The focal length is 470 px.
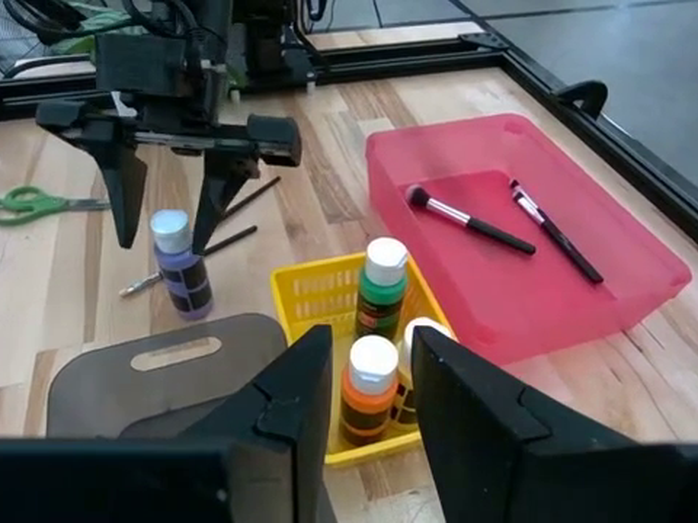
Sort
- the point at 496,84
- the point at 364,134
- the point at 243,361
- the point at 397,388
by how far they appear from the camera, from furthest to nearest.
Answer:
the point at 496,84
the point at 364,134
the point at 243,361
the point at 397,388

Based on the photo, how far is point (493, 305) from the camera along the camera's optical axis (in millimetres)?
426

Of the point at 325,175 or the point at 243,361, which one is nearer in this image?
the point at 243,361

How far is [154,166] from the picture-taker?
53.8 cm

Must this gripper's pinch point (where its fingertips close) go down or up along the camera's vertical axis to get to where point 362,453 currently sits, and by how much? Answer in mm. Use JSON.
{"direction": "down", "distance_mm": 94}

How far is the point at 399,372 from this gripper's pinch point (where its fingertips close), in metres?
0.18

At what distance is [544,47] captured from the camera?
3.07 metres

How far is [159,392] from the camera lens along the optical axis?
12.61 inches

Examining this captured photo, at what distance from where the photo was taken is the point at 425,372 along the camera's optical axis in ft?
0.30

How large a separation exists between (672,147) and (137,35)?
269.3 cm

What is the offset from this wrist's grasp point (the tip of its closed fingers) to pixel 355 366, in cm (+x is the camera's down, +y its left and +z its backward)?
(3.9, 0.3, -15.0)

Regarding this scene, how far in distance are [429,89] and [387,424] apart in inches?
21.42

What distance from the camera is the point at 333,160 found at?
1.851 ft

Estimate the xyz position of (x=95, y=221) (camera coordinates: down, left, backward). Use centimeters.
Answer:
(-4.1, 25.9, -47.0)

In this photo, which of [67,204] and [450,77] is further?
[450,77]

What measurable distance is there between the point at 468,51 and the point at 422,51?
0.257ft

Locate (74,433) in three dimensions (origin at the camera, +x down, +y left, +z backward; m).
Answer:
(0.106, 0.168, -0.280)

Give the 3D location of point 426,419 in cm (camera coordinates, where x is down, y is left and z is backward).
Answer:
(3.0, -1.5, -9.2)

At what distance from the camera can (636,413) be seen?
0.36 m

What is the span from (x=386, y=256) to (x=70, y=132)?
0.773ft

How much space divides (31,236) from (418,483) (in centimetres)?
42.1

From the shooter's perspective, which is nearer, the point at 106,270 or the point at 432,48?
the point at 106,270

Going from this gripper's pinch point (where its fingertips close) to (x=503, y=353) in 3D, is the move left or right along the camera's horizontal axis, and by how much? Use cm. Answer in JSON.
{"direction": "right", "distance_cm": 11.0}

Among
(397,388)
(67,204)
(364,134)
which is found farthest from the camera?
(364,134)

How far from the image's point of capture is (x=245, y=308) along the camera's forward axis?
407 mm

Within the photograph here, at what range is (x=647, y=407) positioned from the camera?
0.37 meters

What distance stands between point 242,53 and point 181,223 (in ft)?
1.40
